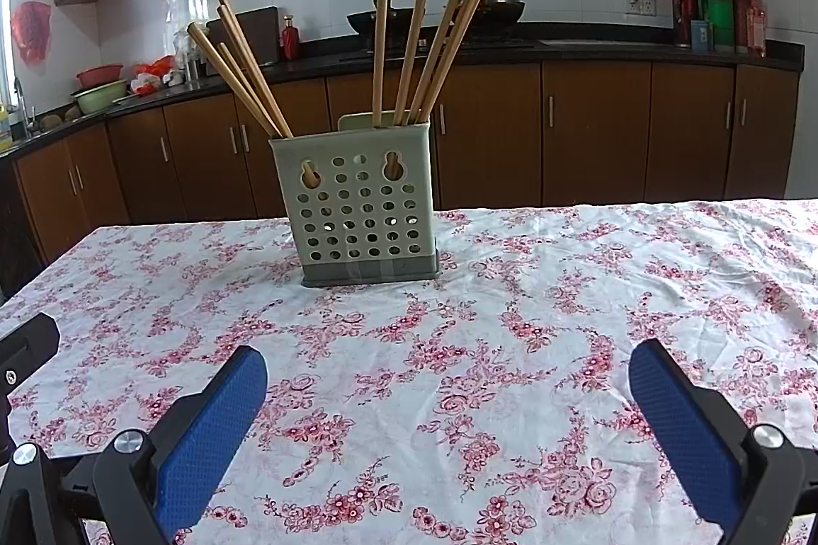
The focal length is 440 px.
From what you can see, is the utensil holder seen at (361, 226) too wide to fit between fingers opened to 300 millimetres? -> No.
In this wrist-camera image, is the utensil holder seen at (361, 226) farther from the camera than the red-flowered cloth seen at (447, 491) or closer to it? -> farther
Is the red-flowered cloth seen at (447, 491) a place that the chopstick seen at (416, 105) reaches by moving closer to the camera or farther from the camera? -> closer
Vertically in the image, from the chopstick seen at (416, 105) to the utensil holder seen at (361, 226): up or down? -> down
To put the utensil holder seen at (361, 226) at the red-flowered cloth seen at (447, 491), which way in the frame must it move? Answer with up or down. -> down
